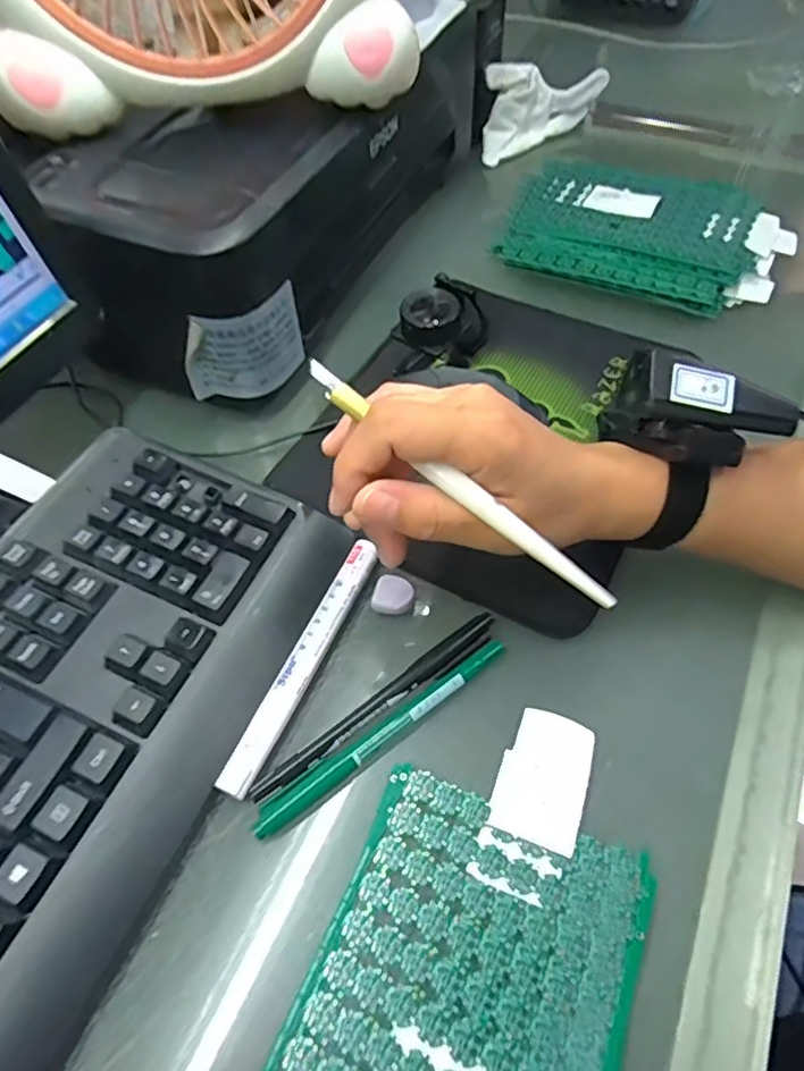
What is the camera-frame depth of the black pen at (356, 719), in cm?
30.4
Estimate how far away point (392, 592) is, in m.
0.33
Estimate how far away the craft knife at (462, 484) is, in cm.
24.6
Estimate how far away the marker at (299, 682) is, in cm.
31.7
